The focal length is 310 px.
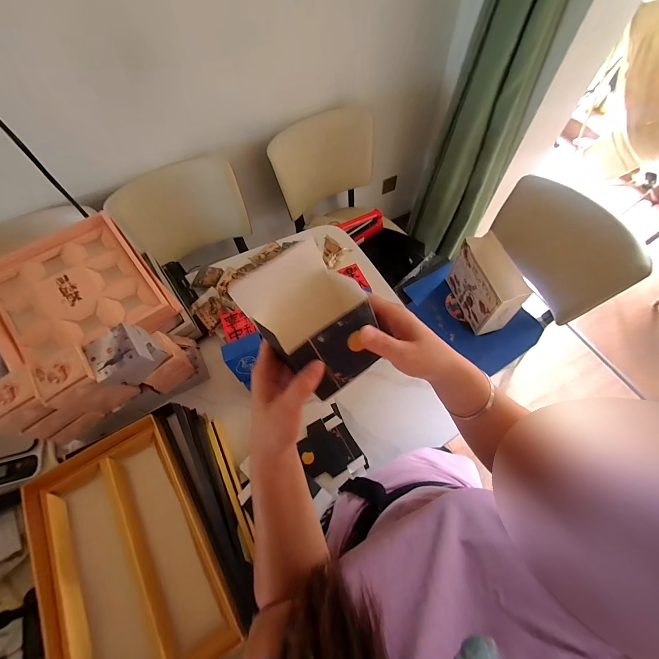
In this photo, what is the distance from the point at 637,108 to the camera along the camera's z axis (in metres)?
1.763

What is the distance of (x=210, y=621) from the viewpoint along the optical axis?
1.558 feet

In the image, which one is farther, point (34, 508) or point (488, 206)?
point (488, 206)

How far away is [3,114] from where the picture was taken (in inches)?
32.24

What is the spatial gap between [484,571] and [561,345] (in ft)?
5.289

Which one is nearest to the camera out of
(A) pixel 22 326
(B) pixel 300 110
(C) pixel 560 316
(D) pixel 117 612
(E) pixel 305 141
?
(D) pixel 117 612

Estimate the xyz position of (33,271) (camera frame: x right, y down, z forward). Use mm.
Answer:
(-702, -137, 725)

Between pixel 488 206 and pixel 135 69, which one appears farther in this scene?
pixel 488 206

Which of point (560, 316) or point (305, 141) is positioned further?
point (305, 141)

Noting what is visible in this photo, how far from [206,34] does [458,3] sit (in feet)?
3.074

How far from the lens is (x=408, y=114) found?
138.7 centimetres

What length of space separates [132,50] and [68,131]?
1.186ft

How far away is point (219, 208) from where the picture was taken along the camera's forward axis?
128.7 cm

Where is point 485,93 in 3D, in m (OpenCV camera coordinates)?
(0.545, -0.824, 1.066)

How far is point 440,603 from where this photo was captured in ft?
0.740

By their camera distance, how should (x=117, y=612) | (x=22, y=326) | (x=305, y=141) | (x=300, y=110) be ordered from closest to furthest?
(x=117, y=612)
(x=22, y=326)
(x=305, y=141)
(x=300, y=110)

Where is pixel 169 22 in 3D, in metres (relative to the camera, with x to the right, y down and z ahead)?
(-0.559, -1.076, 1.070)

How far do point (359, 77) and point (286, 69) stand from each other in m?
0.299

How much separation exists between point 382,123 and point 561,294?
1.055m

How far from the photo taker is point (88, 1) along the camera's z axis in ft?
3.041

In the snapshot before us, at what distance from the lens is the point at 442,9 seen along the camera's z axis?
1.136m

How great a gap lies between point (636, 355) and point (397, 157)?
150.0 cm

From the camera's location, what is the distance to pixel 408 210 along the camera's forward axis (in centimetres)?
169.6
